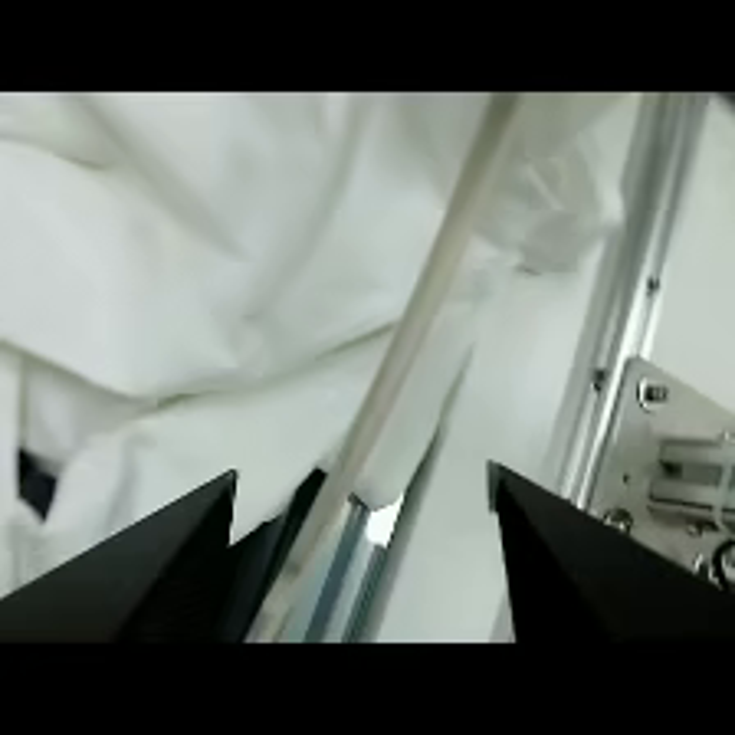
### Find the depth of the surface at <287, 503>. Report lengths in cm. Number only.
32.9

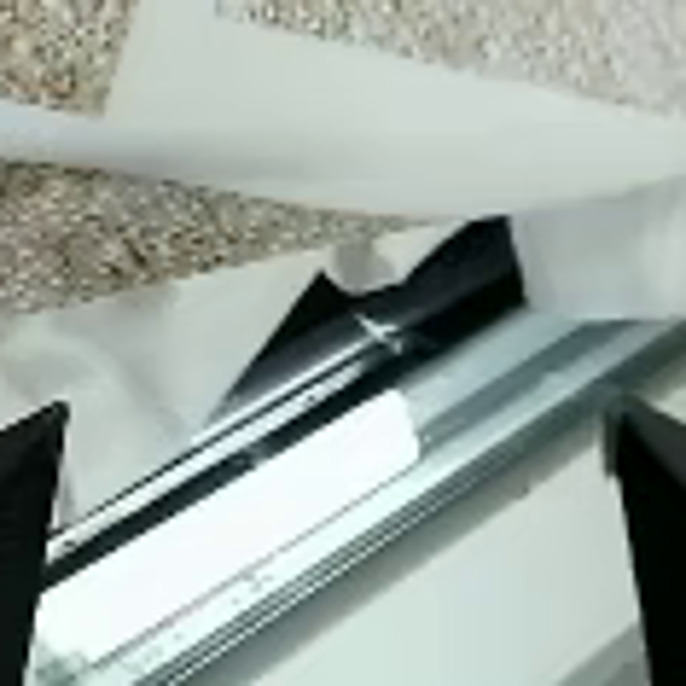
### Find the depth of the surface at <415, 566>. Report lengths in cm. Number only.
36.0

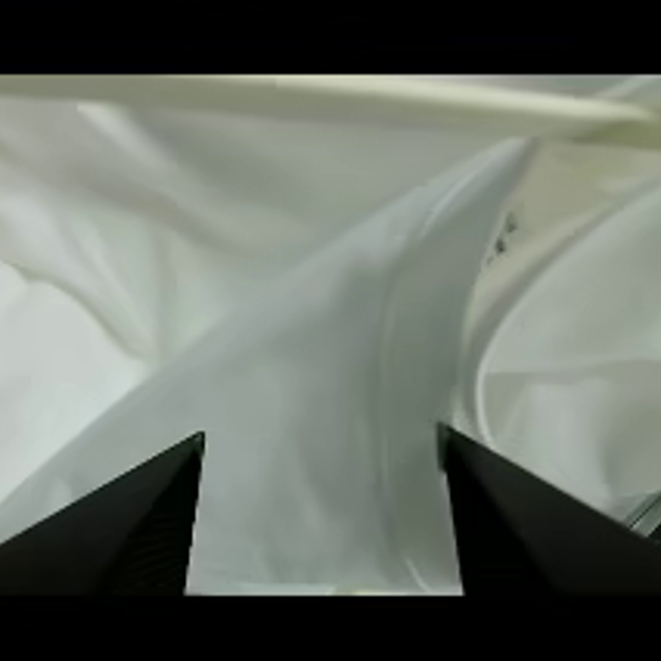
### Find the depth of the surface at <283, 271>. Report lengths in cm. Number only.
35.2

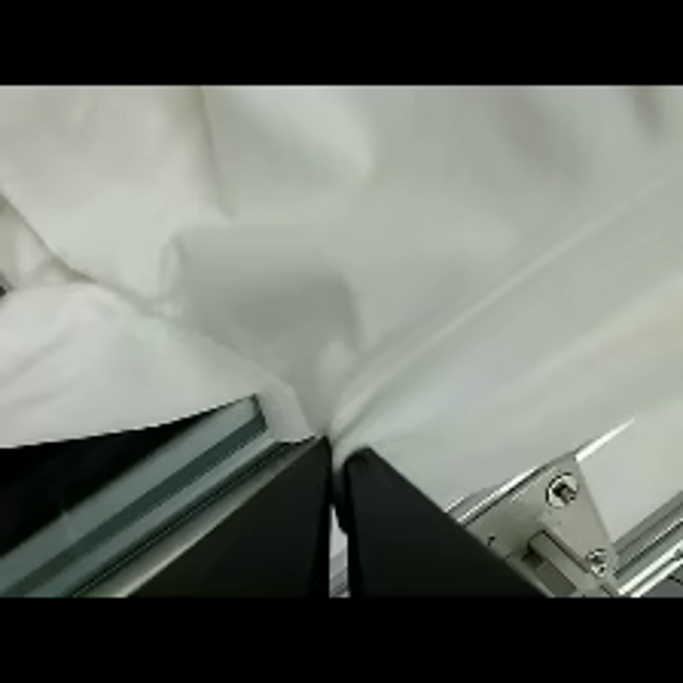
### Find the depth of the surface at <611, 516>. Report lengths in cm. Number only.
44.0

